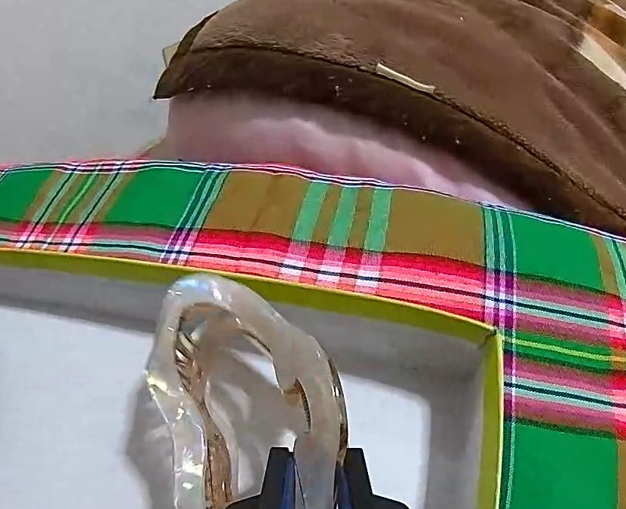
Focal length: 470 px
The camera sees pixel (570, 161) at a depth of 27.2 centimeters.
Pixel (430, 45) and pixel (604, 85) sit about 18.7 centimeters from each other.
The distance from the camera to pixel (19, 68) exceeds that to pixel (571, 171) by 43.7 centimeters.
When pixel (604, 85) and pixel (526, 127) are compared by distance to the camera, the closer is pixel (526, 127).
